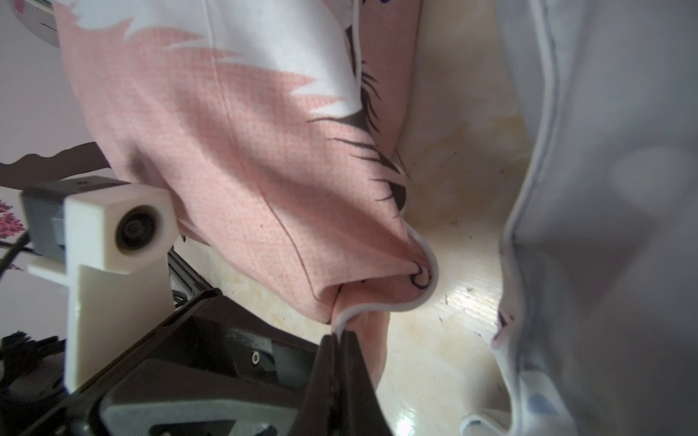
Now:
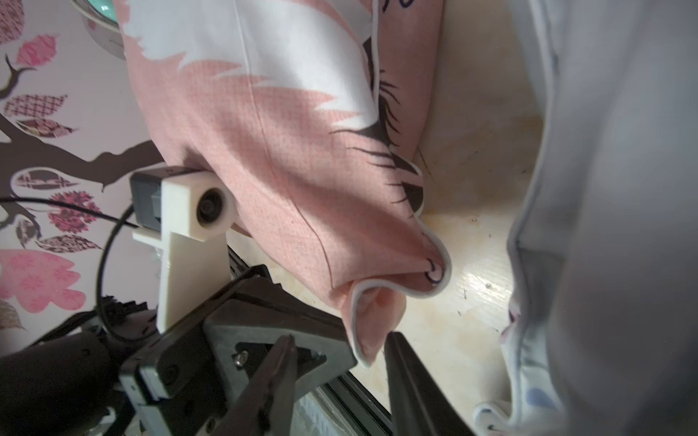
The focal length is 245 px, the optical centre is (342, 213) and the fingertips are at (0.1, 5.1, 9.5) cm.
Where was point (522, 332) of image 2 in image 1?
[521, 335]
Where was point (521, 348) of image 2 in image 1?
[519, 352]
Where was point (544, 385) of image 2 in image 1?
[545, 390]
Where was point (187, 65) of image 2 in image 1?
[135, 33]
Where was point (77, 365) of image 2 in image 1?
out of view
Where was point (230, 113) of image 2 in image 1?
[188, 92]
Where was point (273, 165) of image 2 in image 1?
[241, 156]
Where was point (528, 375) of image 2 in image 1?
[527, 380]
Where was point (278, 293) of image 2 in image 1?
[240, 315]
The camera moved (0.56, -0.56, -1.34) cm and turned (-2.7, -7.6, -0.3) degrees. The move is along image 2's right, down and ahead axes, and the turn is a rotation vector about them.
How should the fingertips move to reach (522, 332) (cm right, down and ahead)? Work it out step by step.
Same point in image 1: (521, 335)
Lens distortion: small
With the camera's turn undone = (521, 335) rotated by (2.7, 7.6, 0.3) degrees = (571, 335)
Parallax in x = 571 − 522 = 49 px
Pixels from centre = 571 − 342 = 229 px
Depth = (focal length × move right − pixels from centre × move ahead) / parallax = (245 × 0.56 − 229 × (-1.34)) / 49 = (137.2 − (-306.86)) / 49 = 444.06 / 49 = 9.1 cm
Right of the camera ≈ 6.7 cm
Down from the camera ≈ 4.1 cm
Offset = (right, down, depth) − fingertips = (6.7, 4.1, 9.1) − (0.1, 5.1, 9.5) = (6.6, -1.0, -0.4) cm
Between the fingers? no
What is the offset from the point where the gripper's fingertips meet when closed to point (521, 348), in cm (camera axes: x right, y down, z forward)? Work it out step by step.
Same point in image 1: (519, 352)
Lens distortion: small
With the camera's turn undone = (519, 352) rotated by (2.7, 7.6, 0.3) degrees = (567, 353)
Parallax in x = 567 − 521 = 46 px
Pixels from centre = 567 − 342 = 225 px
Depth = (focal length × move right − pixels from centre × move ahead) / parallax = (245 × 0.56 − 225 × (-1.34)) / 46 = (137.2 − (-301.5)) / 46 = 438.7 / 46 = 9.5 cm
Right of the camera ≈ 7.0 cm
Down from the camera ≈ 4.9 cm
Offset = (right, down, depth) − fingertips = (7.0, 4.9, 9.5) − (0.1, 5.1, 9.5) = (6.9, -0.2, 0.0) cm
Between the fingers? no
